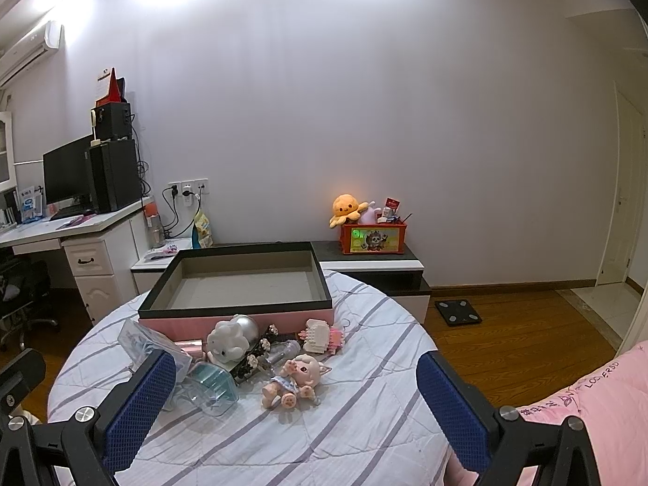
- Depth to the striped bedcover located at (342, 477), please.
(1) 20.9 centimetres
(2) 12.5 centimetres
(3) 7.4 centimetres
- 1
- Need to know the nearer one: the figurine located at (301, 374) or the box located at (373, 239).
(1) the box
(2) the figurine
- 2
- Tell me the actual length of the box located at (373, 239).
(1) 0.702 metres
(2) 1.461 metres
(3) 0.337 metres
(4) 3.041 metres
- 3
